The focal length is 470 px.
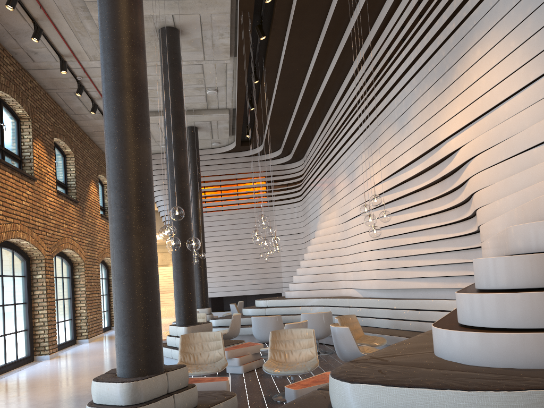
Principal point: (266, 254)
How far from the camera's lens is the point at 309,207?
46.8ft

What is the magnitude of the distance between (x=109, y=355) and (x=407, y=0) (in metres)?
8.58

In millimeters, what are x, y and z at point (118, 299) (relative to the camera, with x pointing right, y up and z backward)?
(-1179, -359, -3721)

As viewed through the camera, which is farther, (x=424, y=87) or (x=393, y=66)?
(x=393, y=66)

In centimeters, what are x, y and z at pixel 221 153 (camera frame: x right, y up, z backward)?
(-160, 356, -1651)

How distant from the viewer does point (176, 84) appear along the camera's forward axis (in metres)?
8.30

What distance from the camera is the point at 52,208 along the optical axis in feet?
35.7

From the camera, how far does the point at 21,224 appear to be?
30.1ft

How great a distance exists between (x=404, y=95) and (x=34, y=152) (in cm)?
774

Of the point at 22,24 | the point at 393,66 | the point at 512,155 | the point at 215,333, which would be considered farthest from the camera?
the point at 22,24

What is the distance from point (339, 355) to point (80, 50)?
774 centimetres

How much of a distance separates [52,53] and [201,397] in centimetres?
806

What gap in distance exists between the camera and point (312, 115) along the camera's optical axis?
11714 millimetres

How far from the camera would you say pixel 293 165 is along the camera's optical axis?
53.7ft

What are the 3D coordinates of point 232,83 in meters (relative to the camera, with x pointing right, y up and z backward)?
(-0.82, 4.11, -11.21)

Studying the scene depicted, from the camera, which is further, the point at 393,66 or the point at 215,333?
the point at 393,66

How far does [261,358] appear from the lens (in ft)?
24.9

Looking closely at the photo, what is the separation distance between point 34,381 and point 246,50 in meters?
7.18

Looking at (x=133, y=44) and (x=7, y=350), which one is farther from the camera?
(x=7, y=350)

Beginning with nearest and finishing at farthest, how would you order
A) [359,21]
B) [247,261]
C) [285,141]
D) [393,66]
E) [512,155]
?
[512,155], [393,66], [359,21], [285,141], [247,261]

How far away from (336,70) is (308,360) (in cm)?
613

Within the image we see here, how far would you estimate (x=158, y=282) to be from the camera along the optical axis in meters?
3.88

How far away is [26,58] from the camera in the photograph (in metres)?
9.36
